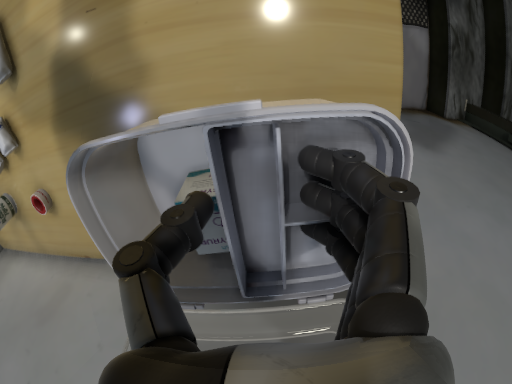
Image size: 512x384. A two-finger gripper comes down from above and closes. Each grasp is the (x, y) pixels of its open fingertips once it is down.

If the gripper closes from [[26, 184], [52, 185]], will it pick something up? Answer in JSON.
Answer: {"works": false, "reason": "slips"}

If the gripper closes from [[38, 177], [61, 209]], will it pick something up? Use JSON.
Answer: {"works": false, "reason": "slips"}

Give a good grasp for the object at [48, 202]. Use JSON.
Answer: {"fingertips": [[32, 184], [55, 214]]}

